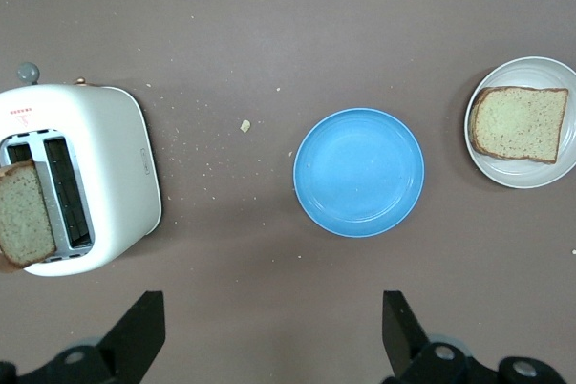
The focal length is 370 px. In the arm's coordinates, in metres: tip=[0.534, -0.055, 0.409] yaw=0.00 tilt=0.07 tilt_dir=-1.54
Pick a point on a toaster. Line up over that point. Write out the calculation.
Toaster: at (81, 131)
Going straight down, the gripper lands at: (291, 156)
Error right in the picture ≈ -0.230 m
Error up in the picture ≈ 0.057 m
Picture right, in the arm's axes = (cos(yaw), sin(yaw)) = (cos(0.00), sin(0.00)) = (1.000, 0.000)
Picture up, in the arm's axes = (-sin(yaw), cos(yaw)) = (0.000, 1.000)
Move = error right × picture right + error up × picture up = -0.230 × (1.000, 0.000) + 0.057 × (0.000, 1.000) = (-0.230, 0.057) m
Goal = tip + move = (0.534, -0.055) + (-0.230, 0.057) = (0.304, 0.002) m
Length of the move = √((-0.230)² + 0.057²) = 0.237 m
Lined up to begin with (within 0.02 m)? 0.237 ≥ 0.02, so no
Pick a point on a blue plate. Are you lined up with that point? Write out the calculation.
Blue plate: at (359, 164)
Going straight down, the gripper lands at: (291, 156)
Error right in the picture ≈ 0.106 m
Error up in the picture ≈ -0.015 m
Picture right, in the arm's axes = (cos(yaw), sin(yaw)) = (cos(0.00), sin(0.00)) = (1.000, 0.000)
Picture up, in the arm's axes = (-sin(yaw), cos(yaw)) = (0.000, 1.000)
Move = error right × picture right + error up × picture up = 0.106 × (1.000, 0.000) + (-0.015) × (0.000, 1.000) = (0.106, -0.015) m
Goal = tip + move = (0.534, -0.055) + (0.106, -0.015) = (0.640, -0.070) m
Length of the move = √(0.106² + (-0.015)²) = 0.107 m
Lined up (within 0.02 m)? 0.107 ≥ 0.02, so no
